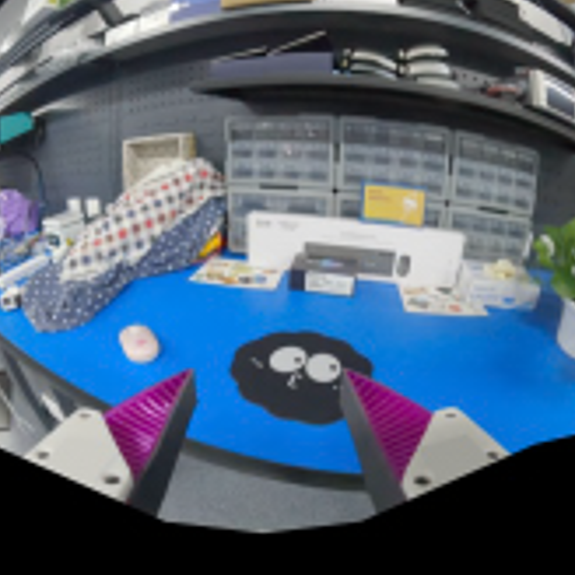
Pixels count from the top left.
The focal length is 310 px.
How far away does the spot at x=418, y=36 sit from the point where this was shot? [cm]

58.9

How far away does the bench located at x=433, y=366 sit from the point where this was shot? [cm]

45.2

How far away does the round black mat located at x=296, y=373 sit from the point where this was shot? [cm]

44.3

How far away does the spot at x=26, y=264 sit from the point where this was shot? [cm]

68.3

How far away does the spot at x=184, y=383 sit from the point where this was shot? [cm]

13.9

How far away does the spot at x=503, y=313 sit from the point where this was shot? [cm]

58.7

